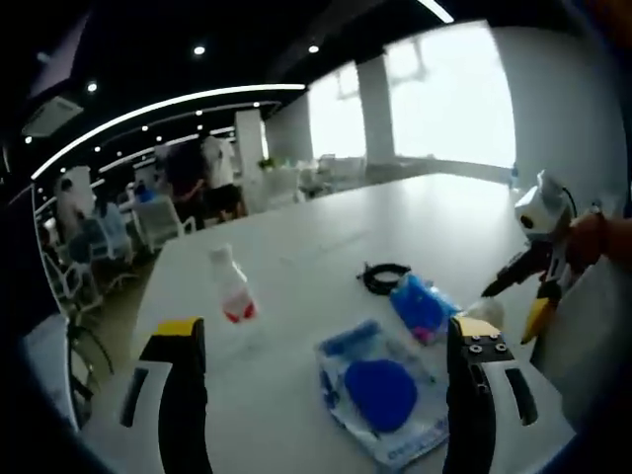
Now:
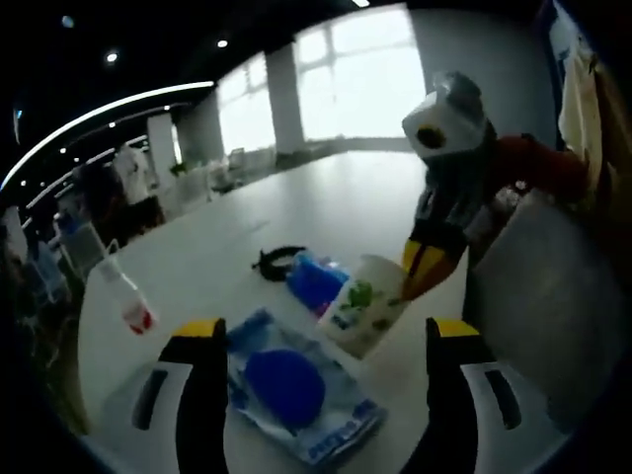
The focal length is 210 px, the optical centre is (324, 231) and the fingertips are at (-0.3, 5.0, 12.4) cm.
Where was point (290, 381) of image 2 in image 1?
[388, 390]
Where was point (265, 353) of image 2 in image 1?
[369, 361]
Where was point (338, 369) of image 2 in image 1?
[431, 384]
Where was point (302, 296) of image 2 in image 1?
[404, 313]
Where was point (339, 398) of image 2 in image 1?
[426, 409]
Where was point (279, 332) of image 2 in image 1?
[385, 343]
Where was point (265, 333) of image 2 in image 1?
[372, 342]
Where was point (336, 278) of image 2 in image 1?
[440, 303]
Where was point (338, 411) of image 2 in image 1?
[422, 420]
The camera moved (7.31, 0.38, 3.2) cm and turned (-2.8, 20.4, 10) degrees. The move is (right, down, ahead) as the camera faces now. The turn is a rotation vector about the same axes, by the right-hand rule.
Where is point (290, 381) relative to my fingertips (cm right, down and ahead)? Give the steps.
In image 1: (388, 390)
Lens distortion: too large to triangulate
Depth by eye ≈ 18.9 cm
Right of the camera ≈ -3.8 cm
Down from the camera ≈ 16.8 cm
From the fingertips = (right, down, depth) - fingertips = (-3.8, 16.8, 18.9) - (-0.3, 5.0, 12.4) = (-3.5, 11.8, 6.5) cm
If I closed now, would that point be between the fingertips? no
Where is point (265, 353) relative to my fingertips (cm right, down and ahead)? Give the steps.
In image 1: (369, 361)
Lens distortion: too large to triangulate
Depth by eye ≈ 22.5 cm
Right of the camera ≈ -7.5 cm
Down from the camera ≈ 15.3 cm
From the fingertips = (right, down, depth) - fingertips = (-7.5, 15.3, 22.5) - (-0.3, 5.0, 12.4) = (-7.2, 10.3, 10.1) cm
If I closed now, would that point be between the fingertips? no
